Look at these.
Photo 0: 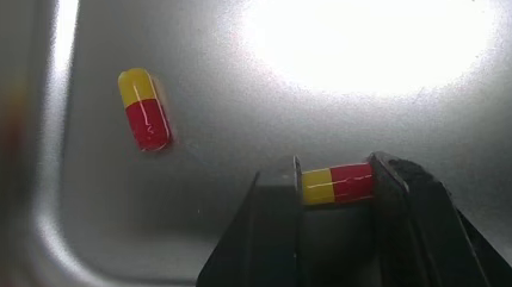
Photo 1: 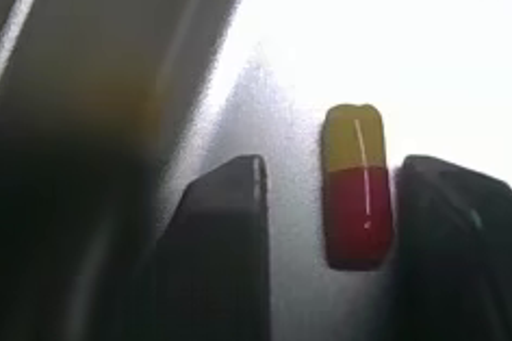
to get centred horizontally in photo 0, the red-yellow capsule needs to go right.
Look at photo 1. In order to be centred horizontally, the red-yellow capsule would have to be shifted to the left.
